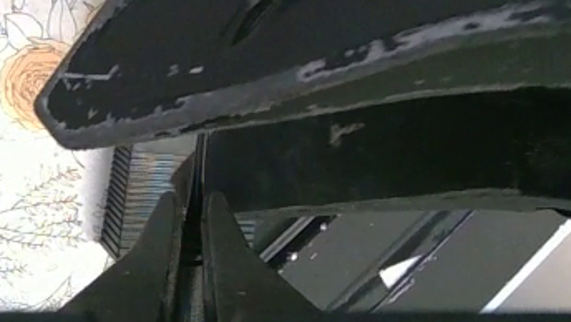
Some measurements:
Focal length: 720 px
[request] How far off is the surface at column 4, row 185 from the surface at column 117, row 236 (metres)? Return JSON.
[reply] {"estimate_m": 0.055}
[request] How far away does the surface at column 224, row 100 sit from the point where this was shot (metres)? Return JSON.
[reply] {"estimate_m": 0.102}
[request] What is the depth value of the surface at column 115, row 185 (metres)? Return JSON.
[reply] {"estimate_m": 0.318}
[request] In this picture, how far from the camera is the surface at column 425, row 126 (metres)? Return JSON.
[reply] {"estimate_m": 0.148}
